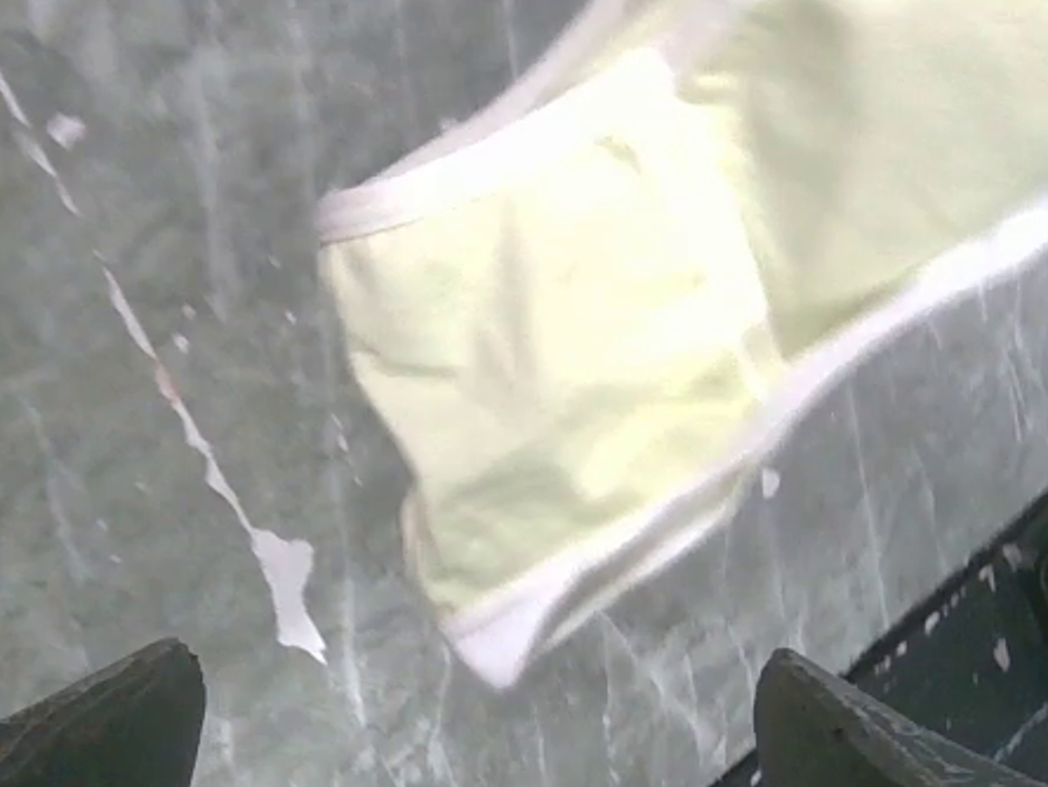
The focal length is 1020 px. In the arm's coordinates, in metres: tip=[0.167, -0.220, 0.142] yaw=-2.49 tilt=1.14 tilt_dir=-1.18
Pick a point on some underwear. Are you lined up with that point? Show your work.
Underwear: at (778, 159)
Where the gripper would land, going straight down: (234, 688)
Gap right in the picture: about 0.048 m
Gap up in the picture: about 0.088 m
Picture right, in the arm's axes = (cos(yaw), sin(yaw)) = (cos(-2.49), sin(-2.49)) = (-0.795, -0.606)
Picture up, in the arm's axes = (-sin(yaw), cos(yaw)) = (0.606, -0.795)
Move = gap right * picture right + gap up * picture up = 0.048 * (-0.795, -0.606) + 0.088 * (0.606, -0.795) = (0.015, -0.099) m
Target = tip + move = (0.167, -0.220) + (0.015, -0.099) = (0.182, -0.319) m
Distance to move = sqrt(0.015^2 + (-0.099)^2) = 0.100 m
Lined up (within 0.02 m)? 0.100 >= 0.02, so no
